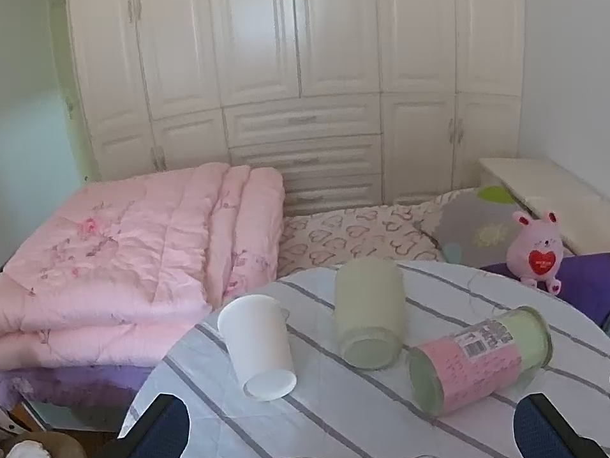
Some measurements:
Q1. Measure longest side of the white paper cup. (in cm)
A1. about 10.6cm

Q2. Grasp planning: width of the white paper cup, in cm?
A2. about 5.8cm

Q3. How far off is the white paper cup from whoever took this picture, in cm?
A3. about 36.8cm

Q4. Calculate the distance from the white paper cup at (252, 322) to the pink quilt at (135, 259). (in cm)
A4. about 74.0cm

